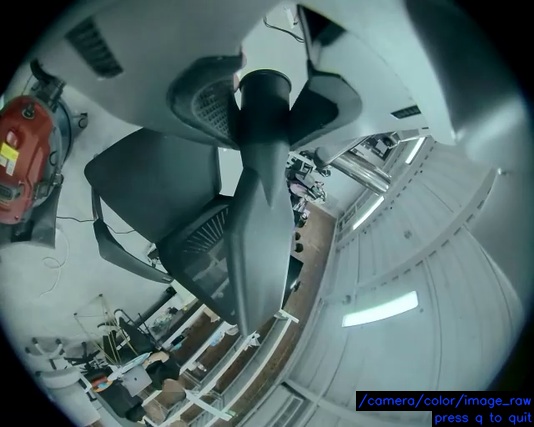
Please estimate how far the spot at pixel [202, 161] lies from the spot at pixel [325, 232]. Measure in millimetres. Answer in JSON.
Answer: {"estimate_mm": 5125}
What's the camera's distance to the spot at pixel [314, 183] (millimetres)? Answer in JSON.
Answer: {"estimate_mm": 2417}
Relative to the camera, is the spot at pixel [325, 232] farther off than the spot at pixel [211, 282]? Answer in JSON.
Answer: {"estimate": true}
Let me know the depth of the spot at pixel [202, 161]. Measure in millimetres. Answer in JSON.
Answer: {"estimate_mm": 530}
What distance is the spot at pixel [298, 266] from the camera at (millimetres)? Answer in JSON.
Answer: {"estimate_mm": 2803}
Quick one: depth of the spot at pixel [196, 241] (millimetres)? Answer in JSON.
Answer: {"estimate_mm": 550}
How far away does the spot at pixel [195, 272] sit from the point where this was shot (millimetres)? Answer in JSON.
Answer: {"estimate_mm": 477}
